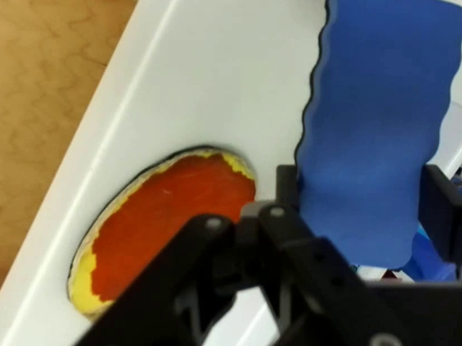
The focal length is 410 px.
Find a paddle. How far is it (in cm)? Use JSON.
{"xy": [158, 216], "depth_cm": 31.1}
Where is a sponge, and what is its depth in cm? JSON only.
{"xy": [383, 92], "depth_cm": 15.5}
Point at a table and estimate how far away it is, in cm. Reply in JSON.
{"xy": [237, 87], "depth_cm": 31.5}
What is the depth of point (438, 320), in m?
0.085
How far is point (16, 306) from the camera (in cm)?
29.3
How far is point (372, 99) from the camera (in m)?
0.156
